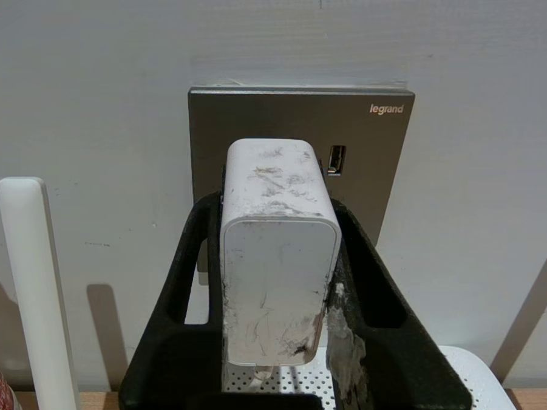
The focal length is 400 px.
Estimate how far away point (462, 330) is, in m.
0.23
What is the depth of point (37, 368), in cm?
13.7
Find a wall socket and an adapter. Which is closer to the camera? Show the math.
Wall socket: pixel (299, 121), depth ≈ 14.9 cm
Adapter: pixel (278, 266), depth ≈ 10.5 cm
Compare the depths: 10.5 < 14.9
Answer: adapter
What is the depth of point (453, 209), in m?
0.18
